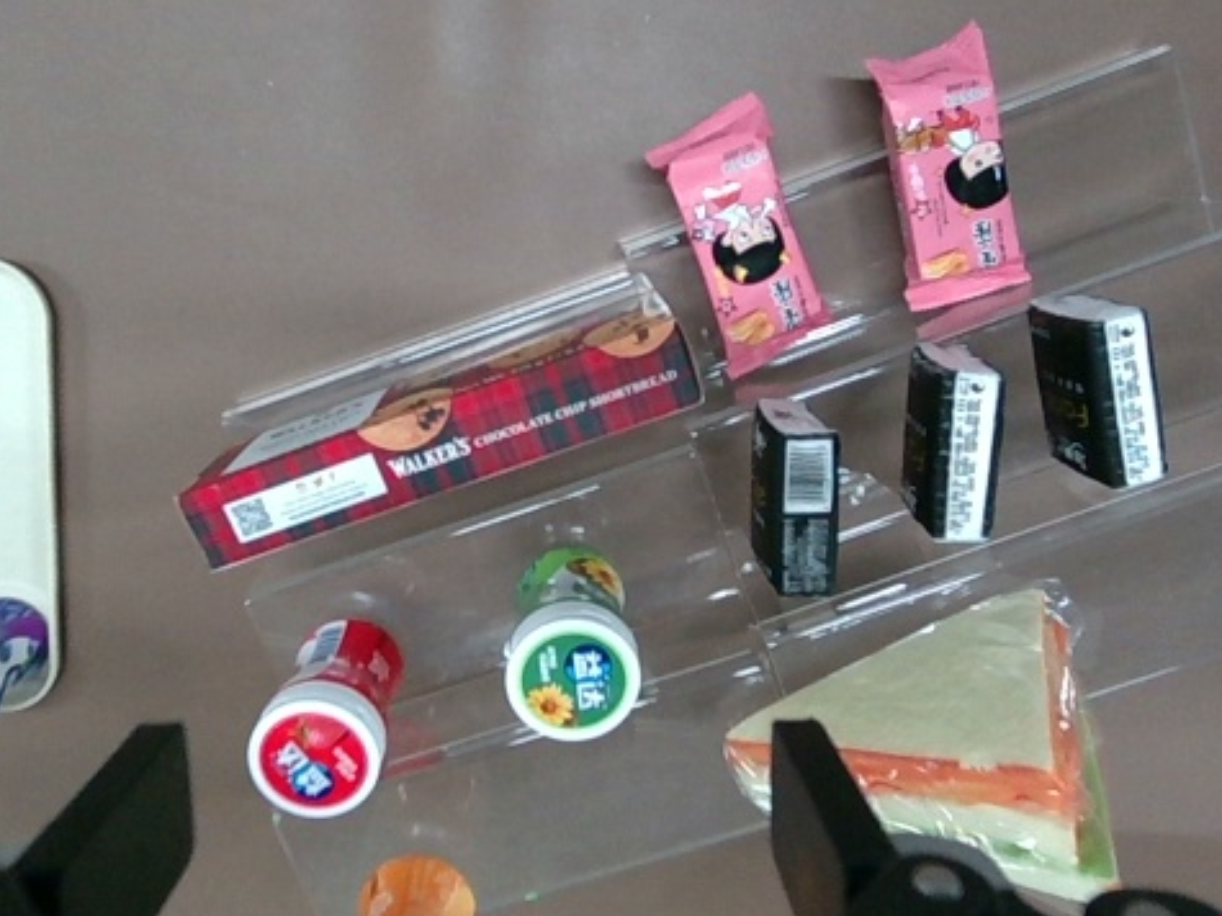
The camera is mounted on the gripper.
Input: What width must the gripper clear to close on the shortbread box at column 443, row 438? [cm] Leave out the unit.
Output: 4.7
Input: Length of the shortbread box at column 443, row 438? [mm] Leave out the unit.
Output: 238
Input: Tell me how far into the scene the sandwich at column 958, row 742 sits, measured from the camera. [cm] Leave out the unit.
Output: 34.9
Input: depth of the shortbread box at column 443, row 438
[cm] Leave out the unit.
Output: 43.9
